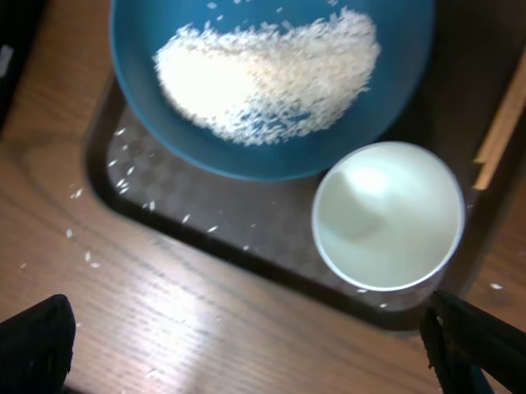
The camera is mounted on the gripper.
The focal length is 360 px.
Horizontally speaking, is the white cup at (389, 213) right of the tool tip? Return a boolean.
True
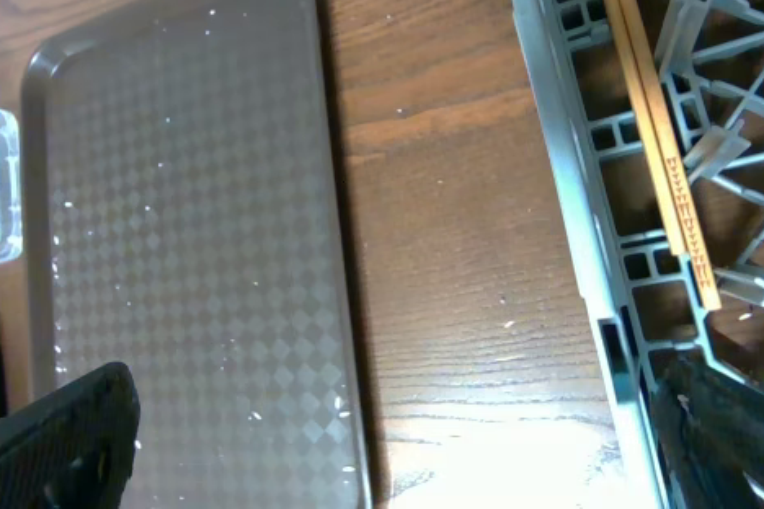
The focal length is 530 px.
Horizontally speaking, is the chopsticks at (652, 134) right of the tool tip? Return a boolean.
True
